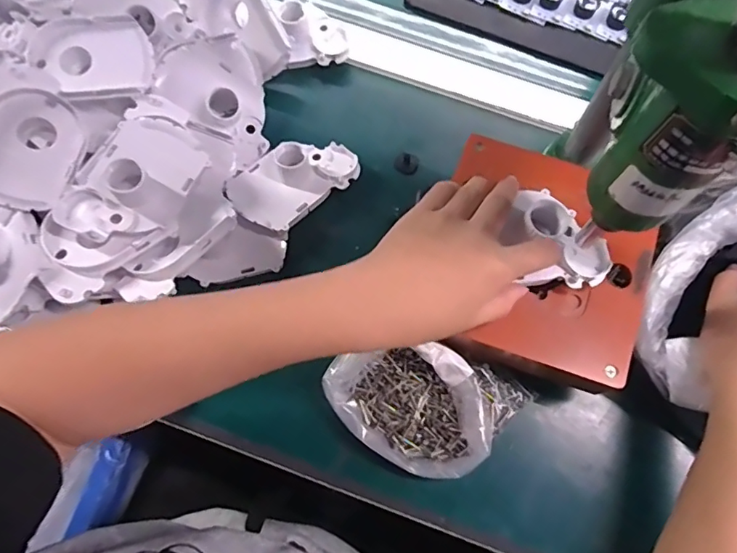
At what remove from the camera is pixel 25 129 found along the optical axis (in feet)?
1.349

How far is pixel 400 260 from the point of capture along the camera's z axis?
0.279 m

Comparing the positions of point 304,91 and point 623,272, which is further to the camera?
point 304,91

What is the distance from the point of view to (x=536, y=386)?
1.280 feet

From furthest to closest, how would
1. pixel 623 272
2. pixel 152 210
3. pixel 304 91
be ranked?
pixel 304 91 > pixel 152 210 > pixel 623 272

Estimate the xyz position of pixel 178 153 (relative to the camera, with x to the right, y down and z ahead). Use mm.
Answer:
(-139, -91, 395)

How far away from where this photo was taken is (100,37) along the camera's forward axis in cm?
42.2

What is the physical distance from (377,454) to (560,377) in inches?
5.85

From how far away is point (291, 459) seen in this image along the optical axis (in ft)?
1.242

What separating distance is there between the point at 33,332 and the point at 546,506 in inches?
13.73

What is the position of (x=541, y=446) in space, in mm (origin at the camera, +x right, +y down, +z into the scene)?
(135, 132, 381)

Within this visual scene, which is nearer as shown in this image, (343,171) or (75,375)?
(75,375)

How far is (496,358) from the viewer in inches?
14.74

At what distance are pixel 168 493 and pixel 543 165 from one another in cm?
49.3

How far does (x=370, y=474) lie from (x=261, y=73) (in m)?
0.350

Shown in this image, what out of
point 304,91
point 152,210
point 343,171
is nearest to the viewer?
point 152,210

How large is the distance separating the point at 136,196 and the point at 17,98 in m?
0.110

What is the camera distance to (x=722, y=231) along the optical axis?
0.333 meters

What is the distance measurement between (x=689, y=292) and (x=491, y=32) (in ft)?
1.017

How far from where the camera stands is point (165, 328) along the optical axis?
283 millimetres

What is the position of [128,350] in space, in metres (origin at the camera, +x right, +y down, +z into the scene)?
(-0.125, 0.039, 0.281)

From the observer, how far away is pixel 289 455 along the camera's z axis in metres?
0.378
